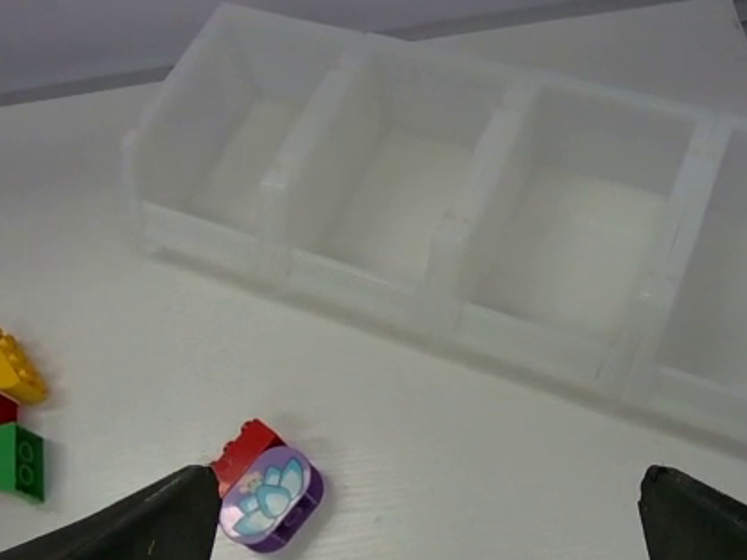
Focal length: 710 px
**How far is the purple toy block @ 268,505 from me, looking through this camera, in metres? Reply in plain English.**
Looking through the camera, the purple toy block @ 268,505 is about 0.407 metres away.

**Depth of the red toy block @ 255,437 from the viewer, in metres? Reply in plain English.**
The image puts the red toy block @ 255,437 at a depth of 0.425 metres.

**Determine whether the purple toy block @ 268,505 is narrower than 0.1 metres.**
Yes.

